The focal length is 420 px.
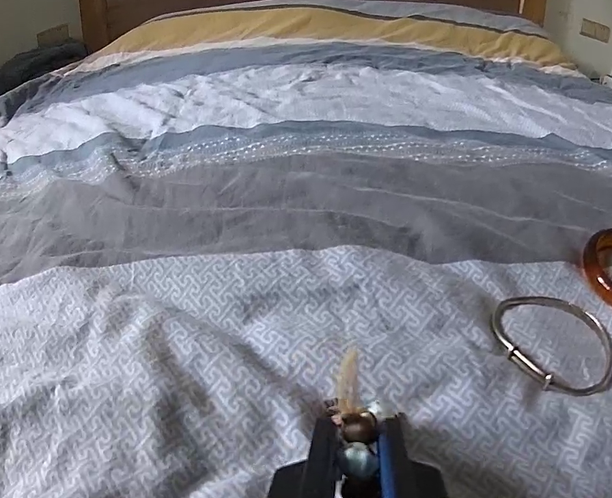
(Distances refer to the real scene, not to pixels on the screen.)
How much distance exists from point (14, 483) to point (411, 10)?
142.6 cm

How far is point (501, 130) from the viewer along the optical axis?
1.426 feet

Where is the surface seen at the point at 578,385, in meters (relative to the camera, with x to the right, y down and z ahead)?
(0.122, 0.058, 0.153)

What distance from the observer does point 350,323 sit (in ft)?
0.60

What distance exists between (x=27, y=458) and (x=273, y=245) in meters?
0.16

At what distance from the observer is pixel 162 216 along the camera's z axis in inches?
10.65

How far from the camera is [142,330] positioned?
0.588 ft

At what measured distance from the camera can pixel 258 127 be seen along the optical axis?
42.2cm

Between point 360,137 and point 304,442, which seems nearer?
point 304,442

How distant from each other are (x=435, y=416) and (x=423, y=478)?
0.06 metres

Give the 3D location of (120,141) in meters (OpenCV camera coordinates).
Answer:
(-0.201, -0.121, 0.414)

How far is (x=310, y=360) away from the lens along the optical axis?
0.17m

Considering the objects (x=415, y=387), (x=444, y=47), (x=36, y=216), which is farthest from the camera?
(x=444, y=47)

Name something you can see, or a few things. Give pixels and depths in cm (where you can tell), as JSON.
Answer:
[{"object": "beaded bracelet", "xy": [356, 460]}, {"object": "striped bedspread", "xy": [229, 243], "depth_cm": 23.7}]

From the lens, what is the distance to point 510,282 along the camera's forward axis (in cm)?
20.9

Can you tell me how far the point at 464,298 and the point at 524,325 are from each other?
0.110 feet

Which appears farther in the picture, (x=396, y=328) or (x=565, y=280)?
(x=565, y=280)

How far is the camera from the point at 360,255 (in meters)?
0.22
